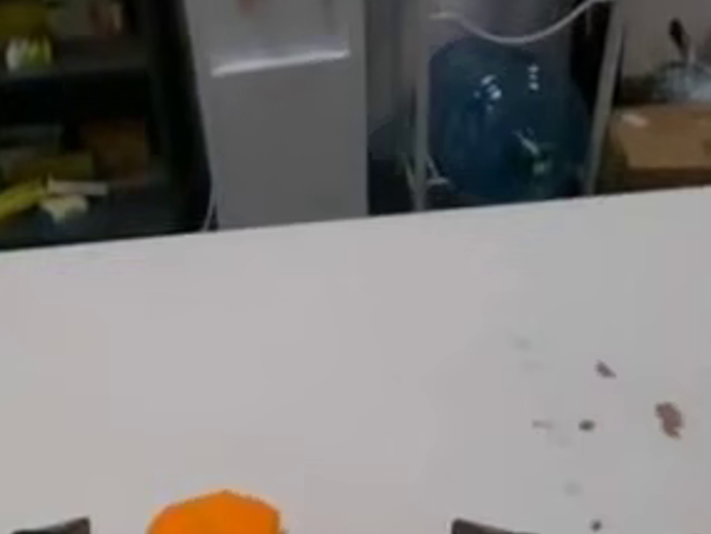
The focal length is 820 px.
Has the spot at pixel (704, 83) got more than 3 m of space between it and the camera?
(A) No
(B) Yes
A

Using depth, how far is the spot at pixel (567, 93) from the spot at pixel (704, 83), in m? No need to be exact.
0.3 m

From the camera, how far is the spot at pixel (170, 213)?
(A) 1.1 m
(B) 1.6 m
B

Are the camera and the spot at pixel (385, 275) separated by more than 0.2 m?
(A) No
(B) Yes
B

